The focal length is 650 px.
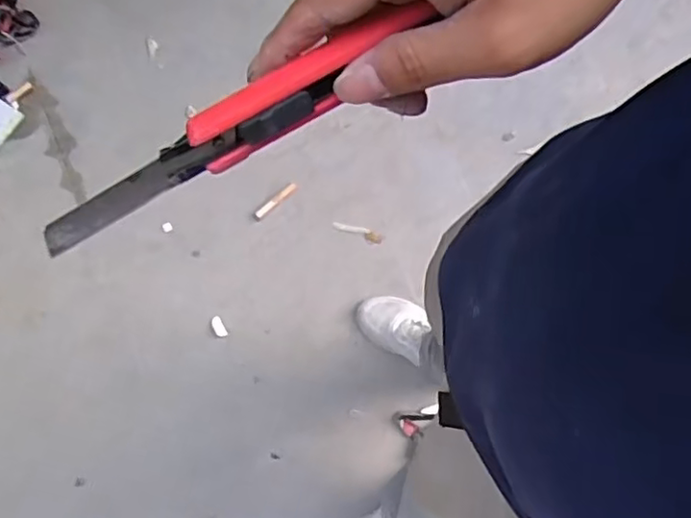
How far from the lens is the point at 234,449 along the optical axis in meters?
1.32

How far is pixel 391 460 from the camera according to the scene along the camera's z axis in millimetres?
1335

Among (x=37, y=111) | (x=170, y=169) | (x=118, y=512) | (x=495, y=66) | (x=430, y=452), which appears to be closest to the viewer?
(x=495, y=66)

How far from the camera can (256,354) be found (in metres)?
1.36

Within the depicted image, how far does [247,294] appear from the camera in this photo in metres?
1.37

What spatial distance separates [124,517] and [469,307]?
3.600 feet

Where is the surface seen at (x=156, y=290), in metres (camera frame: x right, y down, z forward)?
(-0.396, 0.066, 1.348)

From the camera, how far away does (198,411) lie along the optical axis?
1327 millimetres

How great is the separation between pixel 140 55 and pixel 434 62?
4.615 ft

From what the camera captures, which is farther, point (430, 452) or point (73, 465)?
point (73, 465)

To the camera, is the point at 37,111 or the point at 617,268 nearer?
the point at 617,268

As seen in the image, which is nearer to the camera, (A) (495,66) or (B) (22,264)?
(A) (495,66)

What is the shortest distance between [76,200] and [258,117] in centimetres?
129.3

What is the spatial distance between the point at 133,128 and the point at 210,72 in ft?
0.73

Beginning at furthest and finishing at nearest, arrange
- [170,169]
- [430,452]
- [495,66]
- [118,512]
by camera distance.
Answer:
[118,512] > [430,452] > [170,169] > [495,66]

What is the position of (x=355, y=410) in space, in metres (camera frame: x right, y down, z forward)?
(0.019, 0.313, 1.350)

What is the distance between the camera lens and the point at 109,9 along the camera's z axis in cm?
147.7

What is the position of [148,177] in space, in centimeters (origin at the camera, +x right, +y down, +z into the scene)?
(-8.4, -3.5, 27.3)

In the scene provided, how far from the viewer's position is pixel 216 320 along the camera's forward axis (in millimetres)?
1360

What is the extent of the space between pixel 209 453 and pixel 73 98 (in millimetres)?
849

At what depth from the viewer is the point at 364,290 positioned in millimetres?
1417

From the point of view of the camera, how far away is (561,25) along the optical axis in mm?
232

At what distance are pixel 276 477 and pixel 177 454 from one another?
20.5 centimetres
